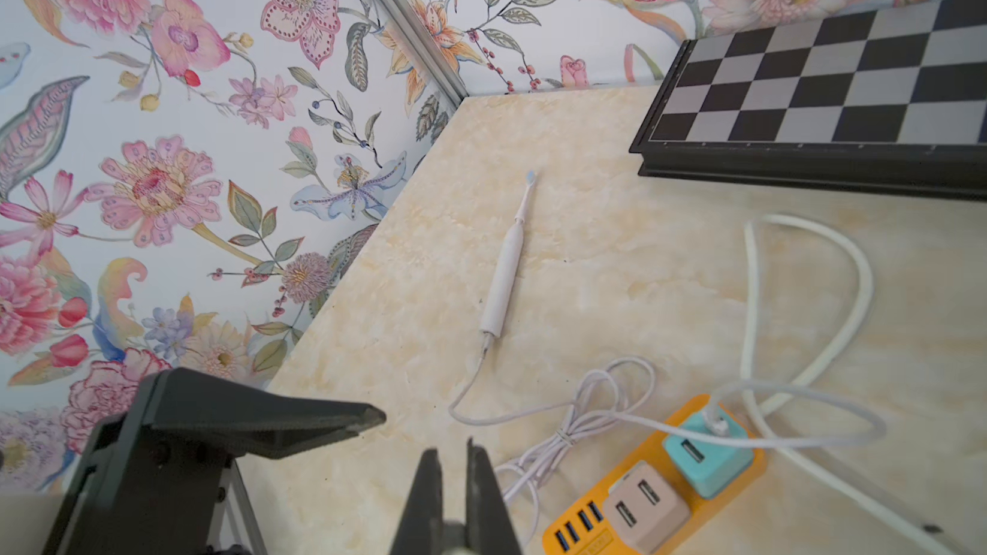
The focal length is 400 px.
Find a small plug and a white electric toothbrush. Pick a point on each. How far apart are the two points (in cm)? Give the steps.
Small plug: pixel (646, 510), depth ≈ 23.0 cm
White electric toothbrush: pixel (510, 249), depth ≈ 48.9 cm
Gap across the image ≈ 14.5 cm
Depth gap = 48.9 - 23.0 = 25.9 cm
Distance = √(gap across the image² + depth gap²) = √(14.5² + 25.9²) = 29.7 cm
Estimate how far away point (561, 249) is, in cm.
46.3
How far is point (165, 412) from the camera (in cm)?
13.4
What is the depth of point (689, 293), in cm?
35.4
